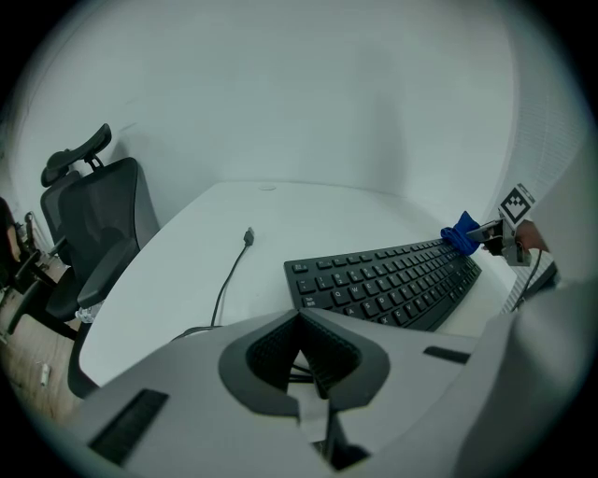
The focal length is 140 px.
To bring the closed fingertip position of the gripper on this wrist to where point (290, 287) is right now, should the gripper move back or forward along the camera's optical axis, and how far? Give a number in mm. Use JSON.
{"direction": "forward", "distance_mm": 24}

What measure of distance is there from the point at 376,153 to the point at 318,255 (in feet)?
1.705

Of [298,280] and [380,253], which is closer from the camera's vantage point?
[298,280]

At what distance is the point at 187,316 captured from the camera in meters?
0.113

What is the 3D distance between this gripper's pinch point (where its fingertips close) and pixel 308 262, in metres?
0.053

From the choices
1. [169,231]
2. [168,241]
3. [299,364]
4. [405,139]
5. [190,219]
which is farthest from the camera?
[405,139]

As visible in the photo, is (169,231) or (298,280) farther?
(169,231)

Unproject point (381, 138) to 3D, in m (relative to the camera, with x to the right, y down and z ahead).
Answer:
(0.314, -0.388, 0.429)

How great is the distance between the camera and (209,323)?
0.371 feet

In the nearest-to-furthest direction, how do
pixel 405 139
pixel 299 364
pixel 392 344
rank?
pixel 392 344 → pixel 299 364 → pixel 405 139

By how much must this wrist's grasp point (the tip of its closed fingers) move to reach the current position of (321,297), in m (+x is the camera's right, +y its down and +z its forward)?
(0.013, 0.003, 0.021)

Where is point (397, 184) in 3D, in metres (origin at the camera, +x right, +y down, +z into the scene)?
(0.439, -0.248, 0.537)

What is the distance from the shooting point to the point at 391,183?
1.756 ft

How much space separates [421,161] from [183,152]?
39.18 inches

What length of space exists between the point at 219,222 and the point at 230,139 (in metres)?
0.353

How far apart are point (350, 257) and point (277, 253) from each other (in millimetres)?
102

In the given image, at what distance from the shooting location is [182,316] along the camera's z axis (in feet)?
0.367

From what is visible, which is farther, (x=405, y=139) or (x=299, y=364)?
(x=405, y=139)

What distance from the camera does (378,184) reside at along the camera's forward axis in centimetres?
53.7

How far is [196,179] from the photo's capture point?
46.2 cm

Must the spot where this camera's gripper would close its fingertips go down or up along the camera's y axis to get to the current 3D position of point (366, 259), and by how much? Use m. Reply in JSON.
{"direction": "up", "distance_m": 0.029}

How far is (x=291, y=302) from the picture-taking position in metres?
0.143

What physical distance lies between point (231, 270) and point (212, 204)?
246mm

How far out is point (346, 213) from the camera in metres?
0.338

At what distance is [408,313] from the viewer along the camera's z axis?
12.2cm

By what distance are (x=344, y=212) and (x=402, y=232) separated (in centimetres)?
14.8

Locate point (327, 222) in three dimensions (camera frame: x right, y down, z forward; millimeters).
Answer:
(58, -35, 290)
